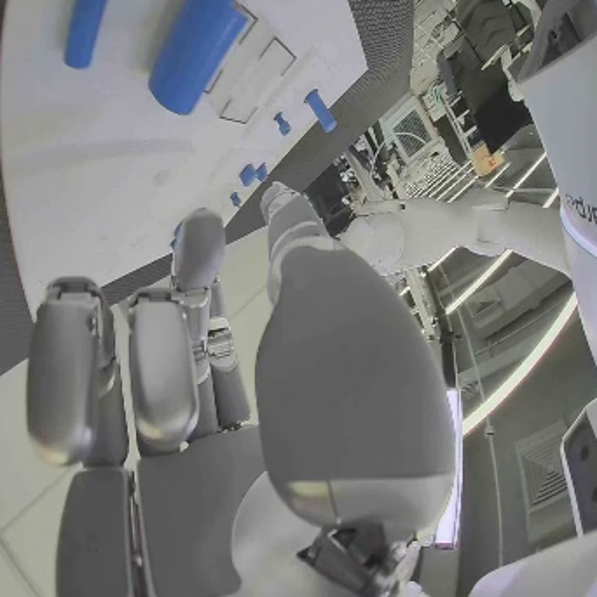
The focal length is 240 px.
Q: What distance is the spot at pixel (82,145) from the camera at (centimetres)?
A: Maybe 9.4cm.
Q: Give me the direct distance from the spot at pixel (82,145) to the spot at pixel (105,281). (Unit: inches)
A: Roughly 8.5in.
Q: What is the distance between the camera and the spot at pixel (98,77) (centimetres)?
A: Estimated at 7.3cm.
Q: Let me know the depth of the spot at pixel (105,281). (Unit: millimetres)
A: 253mm, roughly.
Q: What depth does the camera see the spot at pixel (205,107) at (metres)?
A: I'd say 0.154m.
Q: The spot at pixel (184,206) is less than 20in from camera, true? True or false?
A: True.
